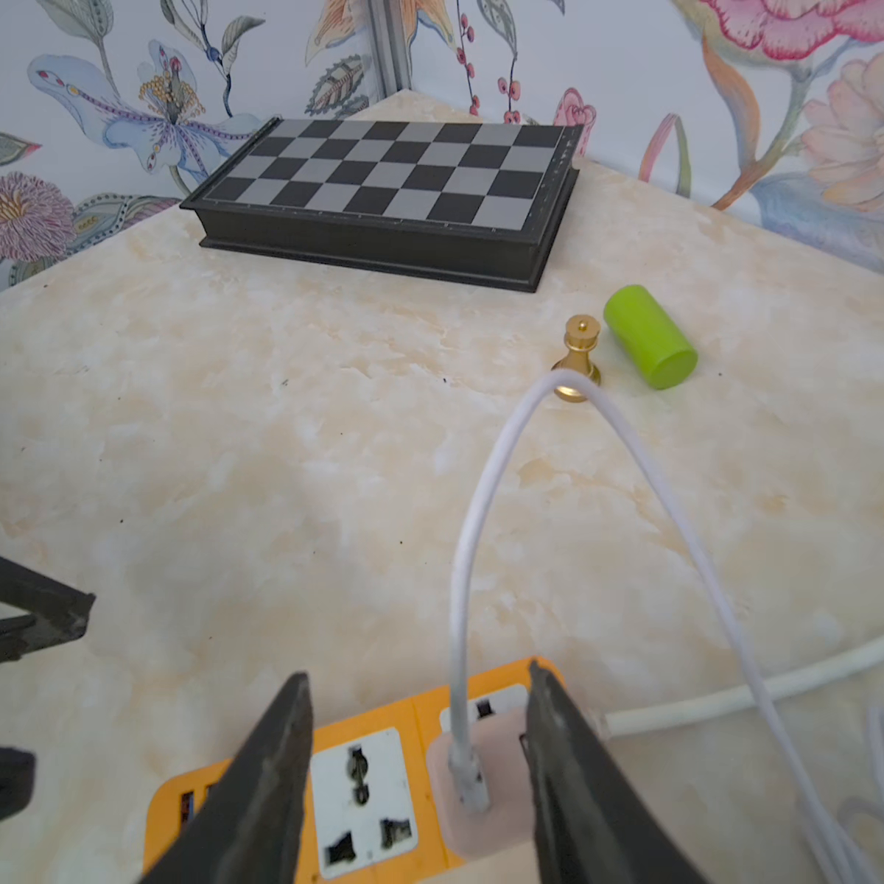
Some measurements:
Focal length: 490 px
Prompt: The pink adapter at (x=483, y=790) sideways from the fingers: how far, in mm? Just the number. Count right as positive.
Response: 16

Prompt: Determine the axial distance between the fingertips and the orange power strip at (x=364, y=790). (Unit: mm) Just the number.
Response: 37

Prompt: Should the end effector go left or right so it's aligned with the orange power strip at (x=364, y=790)?
Response: left

Prompt: In the image seen by the wrist camera, must the arm shift upward or downward to aim at the pink adapter at (x=483, y=790)?
Response: down

